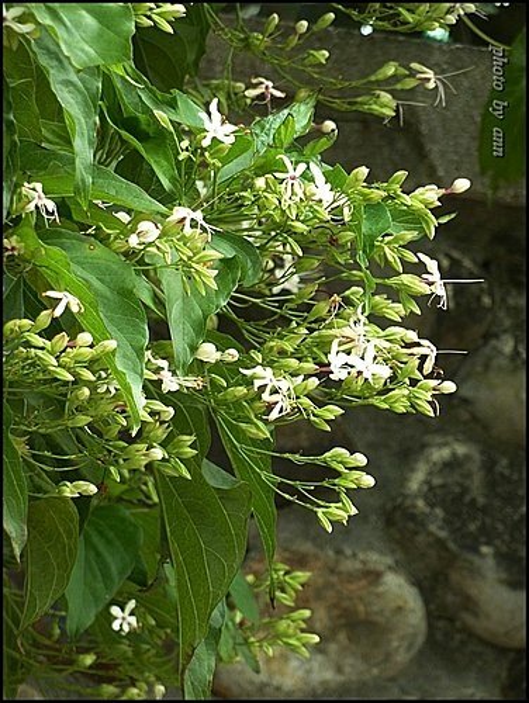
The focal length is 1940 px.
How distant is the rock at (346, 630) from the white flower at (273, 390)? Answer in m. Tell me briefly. About 0.79 m apart.
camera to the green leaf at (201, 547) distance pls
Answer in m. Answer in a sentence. The green leaf at (201, 547) sits about 1.31 m away.
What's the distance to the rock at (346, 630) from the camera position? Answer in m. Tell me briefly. 1.98 m, roughly.
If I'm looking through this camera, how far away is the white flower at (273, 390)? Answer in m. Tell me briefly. Around 1.24 m.
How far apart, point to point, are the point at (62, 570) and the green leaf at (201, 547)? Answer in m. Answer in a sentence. The distance is about 0.10 m.
